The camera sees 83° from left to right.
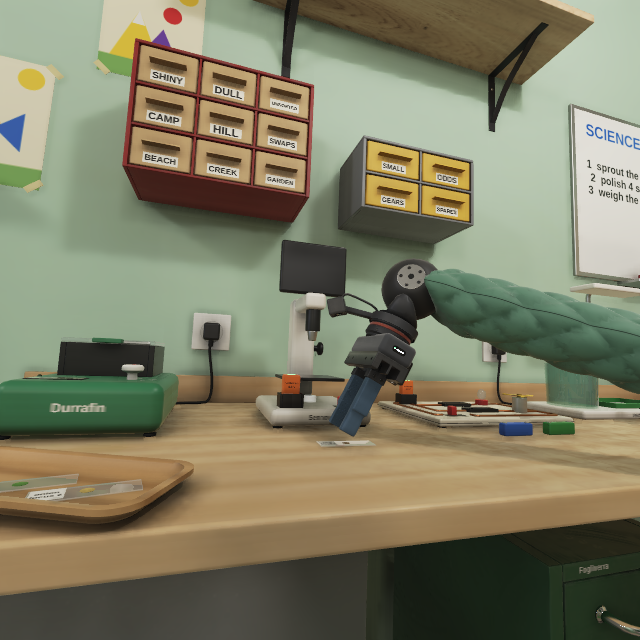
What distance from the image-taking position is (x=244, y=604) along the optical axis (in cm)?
30.7

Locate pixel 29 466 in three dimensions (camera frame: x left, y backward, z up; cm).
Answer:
(25.8, -32.2, -13.0)

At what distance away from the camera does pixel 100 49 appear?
0.82m

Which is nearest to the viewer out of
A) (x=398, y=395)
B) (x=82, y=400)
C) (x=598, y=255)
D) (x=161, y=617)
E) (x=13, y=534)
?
(x=13, y=534)

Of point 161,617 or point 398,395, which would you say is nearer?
point 161,617

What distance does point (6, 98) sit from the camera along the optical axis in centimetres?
76.2

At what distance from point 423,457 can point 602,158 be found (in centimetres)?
139.7

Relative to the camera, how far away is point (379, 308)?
0.97 meters

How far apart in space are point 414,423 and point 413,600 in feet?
1.29

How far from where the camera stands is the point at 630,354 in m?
0.39

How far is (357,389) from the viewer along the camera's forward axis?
0.51 meters

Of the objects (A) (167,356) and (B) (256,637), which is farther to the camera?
(A) (167,356)

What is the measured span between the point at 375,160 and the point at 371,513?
75.9 centimetres

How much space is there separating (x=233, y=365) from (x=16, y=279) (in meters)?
0.47

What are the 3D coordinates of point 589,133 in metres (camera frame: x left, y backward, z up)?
(-0.931, -1.249, 0.644)

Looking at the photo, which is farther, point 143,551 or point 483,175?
point 483,175

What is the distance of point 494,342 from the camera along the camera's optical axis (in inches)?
18.00

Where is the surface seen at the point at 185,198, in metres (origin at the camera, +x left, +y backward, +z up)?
(0.298, -0.803, 0.270)

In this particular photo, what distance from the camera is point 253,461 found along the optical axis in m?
0.38

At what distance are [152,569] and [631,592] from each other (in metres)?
0.63

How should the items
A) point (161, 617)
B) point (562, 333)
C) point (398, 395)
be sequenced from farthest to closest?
1. point (398, 395)
2. point (562, 333)
3. point (161, 617)

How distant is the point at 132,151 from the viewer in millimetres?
678

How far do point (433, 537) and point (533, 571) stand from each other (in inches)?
12.59
